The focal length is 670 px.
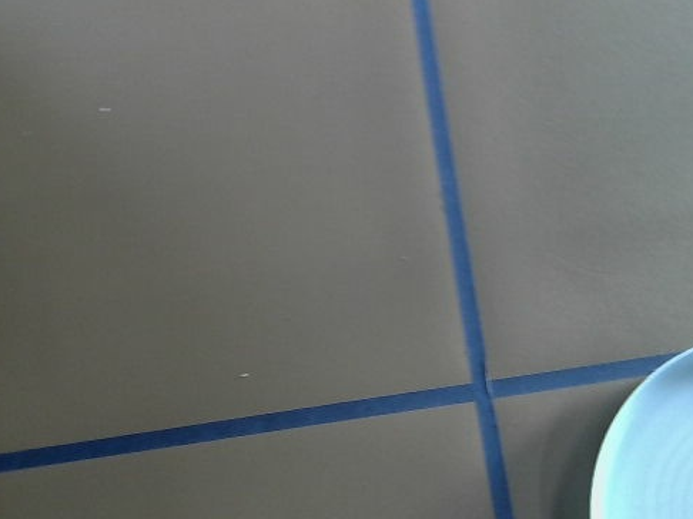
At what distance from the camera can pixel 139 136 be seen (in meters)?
0.40

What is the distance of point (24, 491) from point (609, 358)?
331 mm

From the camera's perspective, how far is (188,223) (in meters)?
0.39

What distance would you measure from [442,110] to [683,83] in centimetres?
14.0

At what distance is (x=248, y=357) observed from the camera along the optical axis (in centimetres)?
37.3

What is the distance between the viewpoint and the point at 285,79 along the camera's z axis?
406mm

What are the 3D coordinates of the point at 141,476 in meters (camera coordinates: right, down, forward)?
(-0.113, 0.120, 0.360)

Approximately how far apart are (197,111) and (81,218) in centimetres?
9.2

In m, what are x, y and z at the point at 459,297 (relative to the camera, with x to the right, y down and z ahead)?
(0.064, 0.021, 0.379)

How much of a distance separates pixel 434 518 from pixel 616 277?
168 millimetres

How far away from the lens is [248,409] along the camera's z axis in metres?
0.37

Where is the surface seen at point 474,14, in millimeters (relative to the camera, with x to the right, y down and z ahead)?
(76, -145, 413)

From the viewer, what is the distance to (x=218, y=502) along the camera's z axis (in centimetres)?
35.7

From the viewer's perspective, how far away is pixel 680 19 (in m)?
0.41

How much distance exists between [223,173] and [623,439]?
0.871ft

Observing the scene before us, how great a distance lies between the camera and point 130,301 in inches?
14.95

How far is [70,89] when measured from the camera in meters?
0.41

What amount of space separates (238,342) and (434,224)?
0.426 feet
